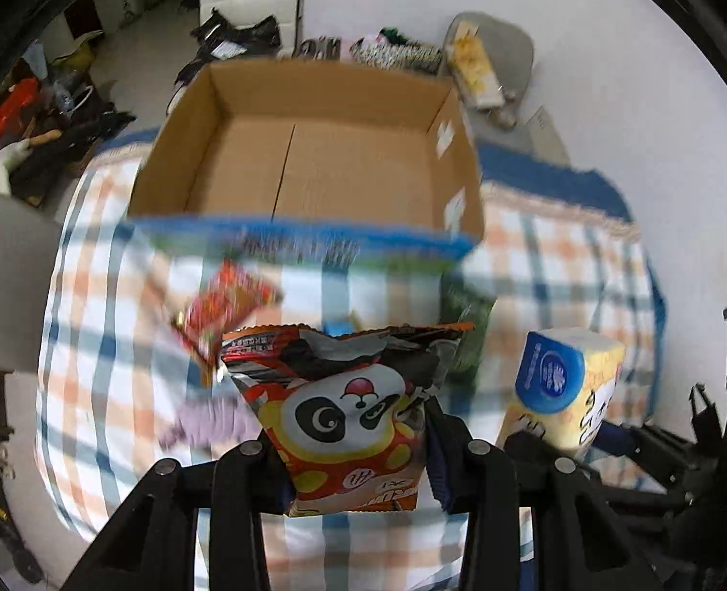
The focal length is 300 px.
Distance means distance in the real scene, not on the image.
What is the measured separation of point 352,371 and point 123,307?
32.1cm

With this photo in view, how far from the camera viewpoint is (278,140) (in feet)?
1.170

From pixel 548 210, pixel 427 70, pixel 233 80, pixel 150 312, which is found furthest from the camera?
pixel 427 70

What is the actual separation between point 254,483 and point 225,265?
26.9 cm

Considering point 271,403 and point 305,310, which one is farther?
point 305,310

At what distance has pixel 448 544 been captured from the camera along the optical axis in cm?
25.4

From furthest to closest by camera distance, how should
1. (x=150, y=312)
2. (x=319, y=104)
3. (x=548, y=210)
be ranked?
(x=548, y=210)
(x=319, y=104)
(x=150, y=312)

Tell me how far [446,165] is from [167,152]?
0.328 metres

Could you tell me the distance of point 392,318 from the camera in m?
0.317

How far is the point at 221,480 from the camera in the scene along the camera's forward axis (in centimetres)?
5.8

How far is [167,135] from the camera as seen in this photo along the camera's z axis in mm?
229

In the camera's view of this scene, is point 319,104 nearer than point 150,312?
No

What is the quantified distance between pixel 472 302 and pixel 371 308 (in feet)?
0.374

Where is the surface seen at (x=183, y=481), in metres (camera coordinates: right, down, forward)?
(-0.051, 0.052, 0.060)

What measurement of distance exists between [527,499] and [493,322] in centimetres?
30.1

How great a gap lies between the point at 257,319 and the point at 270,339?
0.728 feet

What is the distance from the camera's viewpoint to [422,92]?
330 mm

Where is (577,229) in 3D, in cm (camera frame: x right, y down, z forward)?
(36.3, -11.9, 40.1)

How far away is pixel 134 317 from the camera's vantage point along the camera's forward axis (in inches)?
10.06

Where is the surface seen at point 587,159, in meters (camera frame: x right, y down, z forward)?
(0.705, -0.443, 0.669)

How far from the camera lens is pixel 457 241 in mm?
249

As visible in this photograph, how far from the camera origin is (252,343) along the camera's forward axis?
0.279 feet

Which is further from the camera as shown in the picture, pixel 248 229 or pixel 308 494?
pixel 248 229
